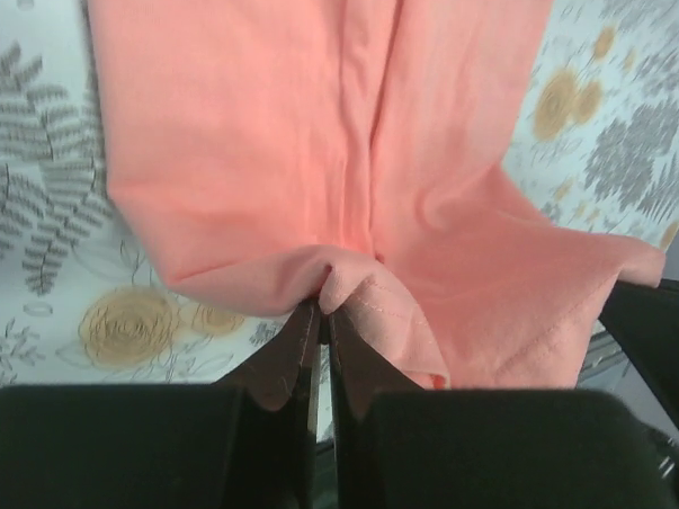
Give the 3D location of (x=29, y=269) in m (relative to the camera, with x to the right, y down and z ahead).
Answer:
(-0.110, 0.005, 0.152)

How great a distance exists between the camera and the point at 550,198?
1.127ft

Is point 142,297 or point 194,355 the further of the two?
point 194,355

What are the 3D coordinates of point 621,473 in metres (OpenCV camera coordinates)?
(0.020, 0.015, 0.031)

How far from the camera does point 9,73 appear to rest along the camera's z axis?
128mm

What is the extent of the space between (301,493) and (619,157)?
417 millimetres

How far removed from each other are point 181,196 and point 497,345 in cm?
14.2

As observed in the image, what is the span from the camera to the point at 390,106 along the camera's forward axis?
21.0cm

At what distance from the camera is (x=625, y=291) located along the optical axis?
190 millimetres

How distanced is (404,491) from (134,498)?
0.72 inches

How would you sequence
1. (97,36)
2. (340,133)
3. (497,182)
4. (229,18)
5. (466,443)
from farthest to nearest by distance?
(497,182) > (340,133) > (229,18) > (97,36) > (466,443)

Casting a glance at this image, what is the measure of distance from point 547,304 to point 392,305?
0.078 meters

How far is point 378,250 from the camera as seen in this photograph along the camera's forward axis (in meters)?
0.235

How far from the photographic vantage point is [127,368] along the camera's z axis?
0.190m

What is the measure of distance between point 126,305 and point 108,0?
0.111 meters

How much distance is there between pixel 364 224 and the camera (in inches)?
8.84

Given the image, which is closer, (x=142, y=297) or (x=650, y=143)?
(x=142, y=297)

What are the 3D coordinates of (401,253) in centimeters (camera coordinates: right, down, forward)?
(3.3, 0.0, 23.8)

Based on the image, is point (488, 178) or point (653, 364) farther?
point (488, 178)

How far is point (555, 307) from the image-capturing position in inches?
7.31

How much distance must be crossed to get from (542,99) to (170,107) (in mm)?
236

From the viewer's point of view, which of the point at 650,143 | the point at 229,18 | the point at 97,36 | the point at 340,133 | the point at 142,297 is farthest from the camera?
the point at 650,143

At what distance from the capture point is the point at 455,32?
0.716 feet
